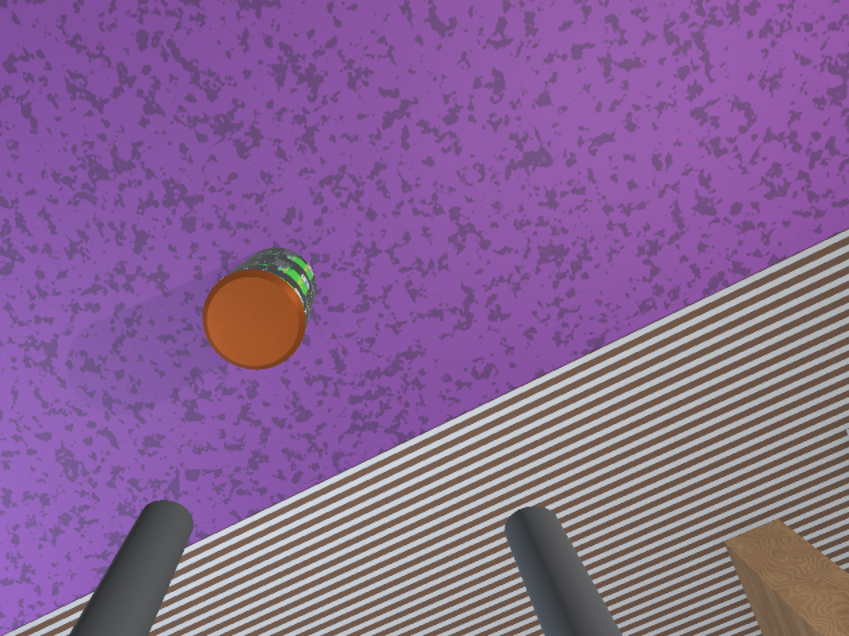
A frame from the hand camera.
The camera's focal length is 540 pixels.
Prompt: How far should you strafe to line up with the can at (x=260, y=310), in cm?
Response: left by 6 cm

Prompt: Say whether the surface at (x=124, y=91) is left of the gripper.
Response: yes

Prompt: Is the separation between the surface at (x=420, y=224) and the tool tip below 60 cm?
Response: yes

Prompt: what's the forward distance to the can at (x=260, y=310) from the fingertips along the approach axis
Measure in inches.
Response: around 8 in

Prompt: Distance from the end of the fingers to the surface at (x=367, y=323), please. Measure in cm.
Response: around 34 cm

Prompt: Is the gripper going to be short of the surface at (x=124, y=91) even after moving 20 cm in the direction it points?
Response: yes

